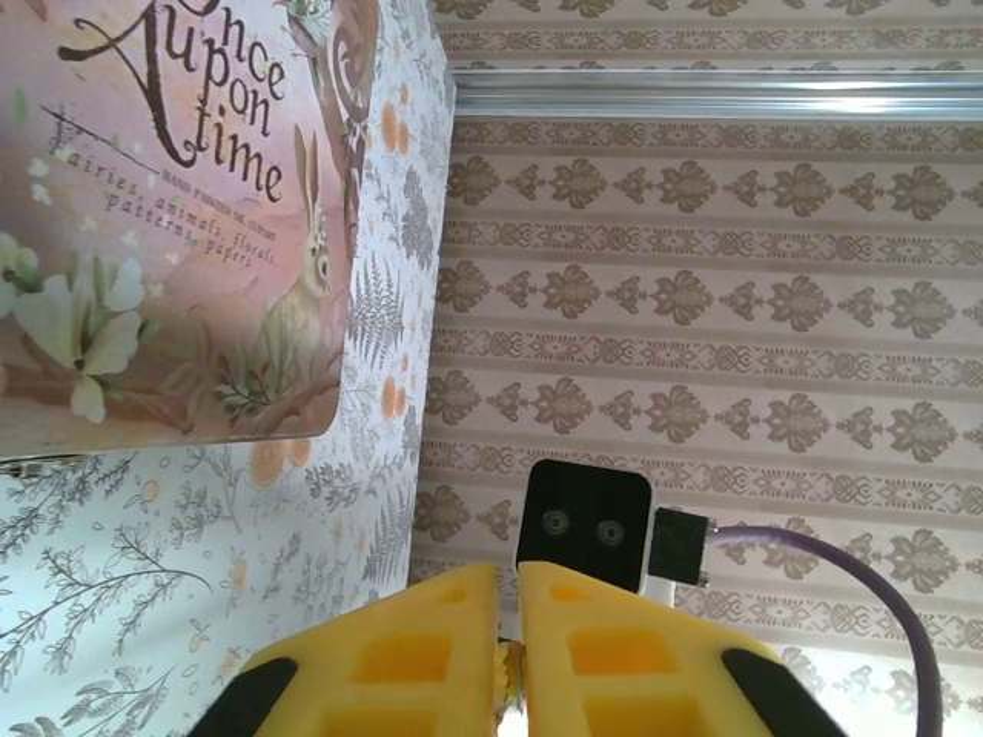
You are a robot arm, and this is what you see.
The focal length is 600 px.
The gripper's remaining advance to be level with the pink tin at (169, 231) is 0.06 m.
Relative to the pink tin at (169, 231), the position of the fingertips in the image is lower.
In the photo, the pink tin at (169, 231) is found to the left of the gripper.
